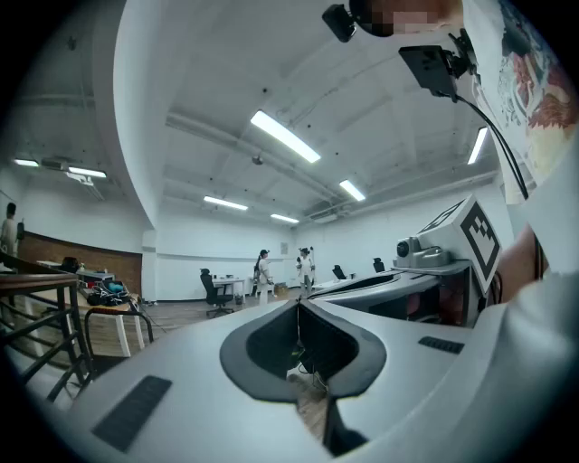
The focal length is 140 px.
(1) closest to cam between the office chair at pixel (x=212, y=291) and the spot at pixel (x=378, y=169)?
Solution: office chair at pixel (x=212, y=291)
